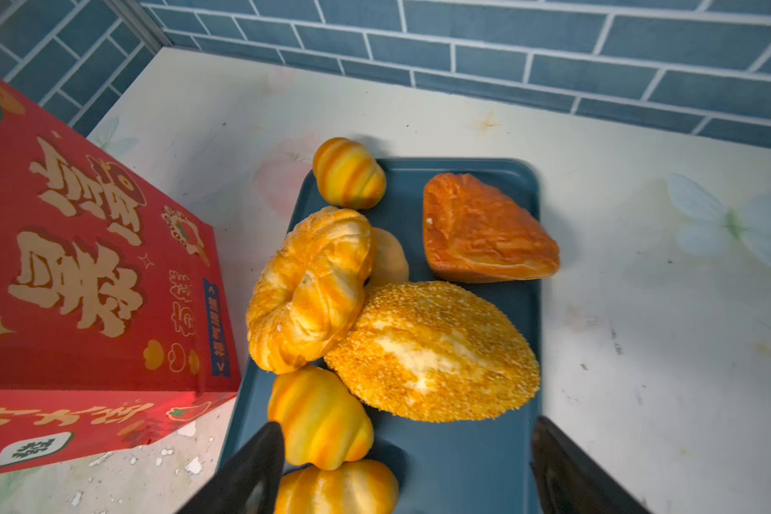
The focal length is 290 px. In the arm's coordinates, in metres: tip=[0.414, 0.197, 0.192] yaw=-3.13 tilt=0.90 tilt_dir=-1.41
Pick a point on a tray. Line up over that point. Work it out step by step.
Tray: pixel (462, 464)
Spot straight below the gripper: (432, 419)
Error right in the picture: about 0.019 m
Error up in the picture: about -0.032 m
Picture right, in the arm's axes = (cos(yaw), sin(yaw)) = (cos(-3.13), sin(-3.13)) = (-1.000, -0.012)
Picture up, in the arm's axes = (-sin(yaw), cos(yaw)) = (0.012, -1.000)
Move = error right * picture right + error up * picture up = 0.019 * (-1.000, -0.012) + (-0.032) * (0.012, -1.000) = (-0.019, 0.032) m
Target = tip + move = (0.414, 0.197) + (-0.019, 0.032) = (0.395, 0.229) m
Length of the move = sqrt((-0.019)^2 + 0.032^2) = 0.037 m
Lined up already (within 0.02 m)? 0.037 >= 0.02, so no
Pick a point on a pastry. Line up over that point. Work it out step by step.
Pastry: pixel (488, 241)
Spot straight below the gripper: (432, 419)
Error right in the picture: about 0.055 m
Error up in the picture: about 0.129 m
Picture right, in the arm's axes = (cos(yaw), sin(yaw)) = (cos(-3.13), sin(-3.13)) = (-1.000, -0.012)
Picture up, in the arm's axes = (-sin(yaw), cos(yaw)) = (0.012, -1.000)
Move = error right * picture right + error up * picture up = 0.055 * (-1.000, -0.012) + 0.129 * (0.012, -1.000) = (-0.053, -0.130) m
Target = tip + move = (0.414, 0.197) + (-0.053, -0.130) = (0.361, 0.067) m
Length of the move = sqrt((-0.053)^2 + (-0.130)^2) = 0.140 m
Lined up already (within 0.02 m)? 0.140 >= 0.02, so no
